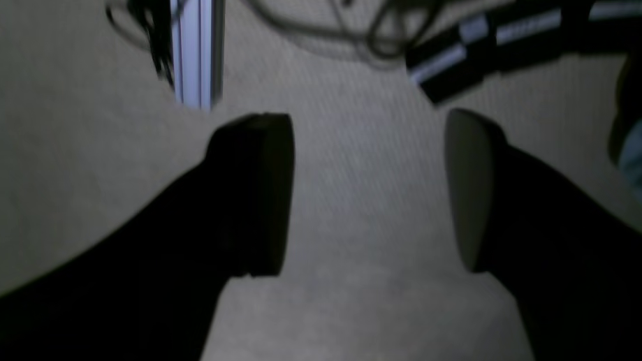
Find the depth of the spot at pixel [305, 49]. (Unit: mm) Answer: 428 millimetres
How far are the spot at pixel [365, 59] and the spot at pixel [302, 5] from each other in mm? Answer: 88 millimetres
i need the depth for the spot at pixel [302, 5]
(Unit: mm) Answer: 401 millimetres
Work out how far the spot at pixel [388, 135] is from the spot at pixel [326, 45]. (Unit: mm) Answer: 130 millimetres
How far is the spot at pixel [300, 15] from me, looking through this camera in mm? Answer: 407 millimetres
